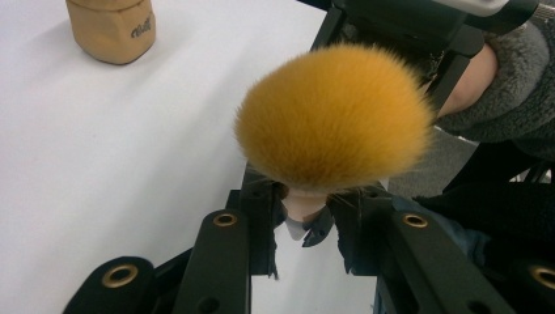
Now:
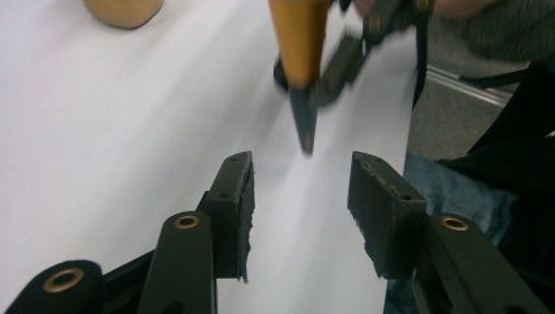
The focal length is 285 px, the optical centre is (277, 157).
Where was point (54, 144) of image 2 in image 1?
[29, 181]
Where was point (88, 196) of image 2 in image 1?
[62, 238]
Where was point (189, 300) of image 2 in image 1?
on the gripper
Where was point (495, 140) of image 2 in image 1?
[467, 181]
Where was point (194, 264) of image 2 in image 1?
on the gripper
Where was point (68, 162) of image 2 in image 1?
[43, 201]
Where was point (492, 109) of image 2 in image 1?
[463, 146]
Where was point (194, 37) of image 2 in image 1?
[183, 75]
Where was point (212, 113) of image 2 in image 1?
[198, 152]
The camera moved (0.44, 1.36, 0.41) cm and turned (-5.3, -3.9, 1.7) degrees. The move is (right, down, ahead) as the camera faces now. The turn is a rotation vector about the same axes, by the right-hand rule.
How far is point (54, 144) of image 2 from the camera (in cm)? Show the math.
Match in image 1: (29, 181)
Lens distortion: small
Without the rotation = (29, 181) rotated by (5.3, 3.9, -1.7) degrees = (63, 161)
Parallax in y = 161 - 144 = 17 px
Pixels from centre = 161 - 157 = 4 px
Depth = (focal length * move down - pixels from centre * move ahead) / parallax = (285 * 1.36 - 4 * 0.41) / 17 = (387.6 - 1.64) / 17 = 385.96 / 17 = 22.7 cm
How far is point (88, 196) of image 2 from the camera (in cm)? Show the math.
Match in image 1: (62, 238)
Lens distortion: small
Without the rotation = (62, 238) rotated by (5.3, 3.9, -1.7) degrees = (97, 213)
Parallax in y = 213 - 196 = 17 px
Pixels from centre = 213 - 157 = 56 px
Depth = (focal length * move down - pixels from centre * move ahead) / parallax = (285 * 1.36 - 56 * 0.41) / 17 = (387.6 - 22.96) / 17 = 364.64 / 17 = 21.4 cm
